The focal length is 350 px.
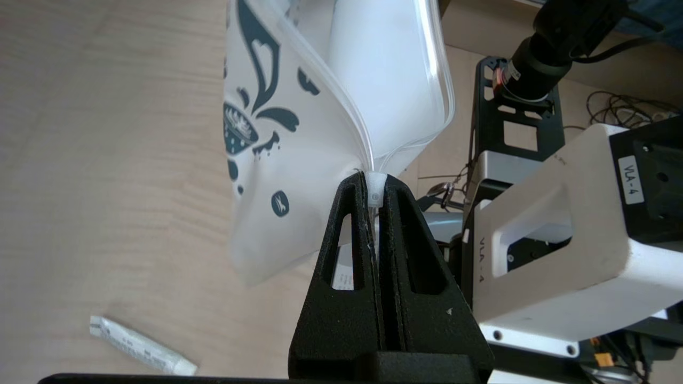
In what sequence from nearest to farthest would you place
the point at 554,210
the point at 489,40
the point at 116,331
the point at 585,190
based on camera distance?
the point at 116,331 < the point at 585,190 < the point at 554,210 < the point at 489,40

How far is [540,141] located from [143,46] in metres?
0.572

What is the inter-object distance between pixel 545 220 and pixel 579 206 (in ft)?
0.332

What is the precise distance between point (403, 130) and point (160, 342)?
0.216m

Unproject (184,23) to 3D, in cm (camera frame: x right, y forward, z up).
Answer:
(-16.7, 36.0, 18.2)

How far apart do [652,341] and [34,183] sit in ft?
2.262

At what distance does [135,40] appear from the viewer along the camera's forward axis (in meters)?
0.341

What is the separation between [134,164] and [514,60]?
566 millimetres

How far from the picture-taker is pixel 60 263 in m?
0.246

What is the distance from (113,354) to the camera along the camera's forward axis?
226 millimetres

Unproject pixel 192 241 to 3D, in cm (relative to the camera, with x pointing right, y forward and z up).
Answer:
(-11.8, 26.9, -3.6)

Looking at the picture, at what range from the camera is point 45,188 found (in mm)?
268

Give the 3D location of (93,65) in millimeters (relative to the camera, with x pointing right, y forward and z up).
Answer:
(-235, 322, 122)

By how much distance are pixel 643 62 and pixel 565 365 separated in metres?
1.658

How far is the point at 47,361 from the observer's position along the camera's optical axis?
0.716 ft

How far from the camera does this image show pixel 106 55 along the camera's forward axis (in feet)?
1.079

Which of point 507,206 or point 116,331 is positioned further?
point 507,206

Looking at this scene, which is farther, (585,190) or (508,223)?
(508,223)

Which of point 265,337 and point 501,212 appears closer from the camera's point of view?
point 265,337

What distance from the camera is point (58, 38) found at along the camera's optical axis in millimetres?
326

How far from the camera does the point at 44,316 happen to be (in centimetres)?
23.0

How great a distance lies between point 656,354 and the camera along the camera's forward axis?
43.8 cm

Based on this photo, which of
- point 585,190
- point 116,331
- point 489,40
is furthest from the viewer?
point 489,40
